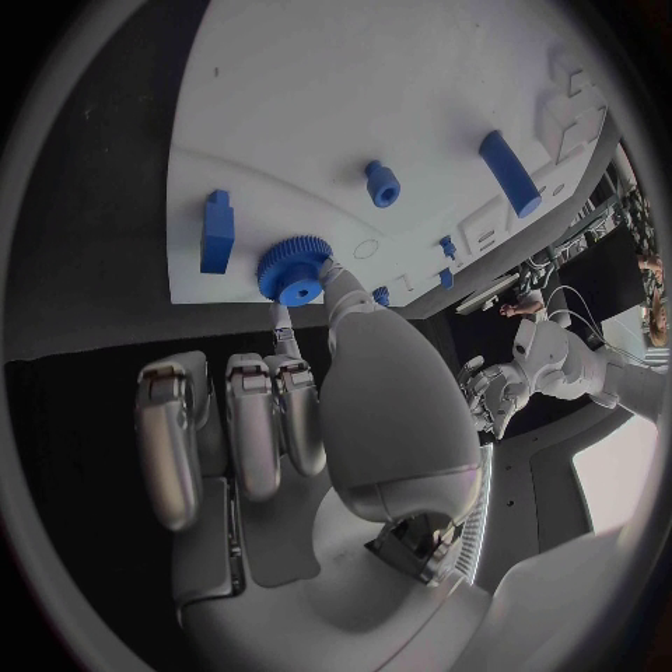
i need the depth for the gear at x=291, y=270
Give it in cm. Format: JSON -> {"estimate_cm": 12.2}
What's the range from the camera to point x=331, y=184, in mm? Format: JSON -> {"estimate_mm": 75}
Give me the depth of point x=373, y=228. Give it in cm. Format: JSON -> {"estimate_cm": 13.1}
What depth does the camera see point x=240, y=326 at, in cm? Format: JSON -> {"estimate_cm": 20.9}
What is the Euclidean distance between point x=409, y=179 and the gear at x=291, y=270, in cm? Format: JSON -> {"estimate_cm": 8.6}
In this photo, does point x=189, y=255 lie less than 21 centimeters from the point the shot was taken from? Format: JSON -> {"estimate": true}
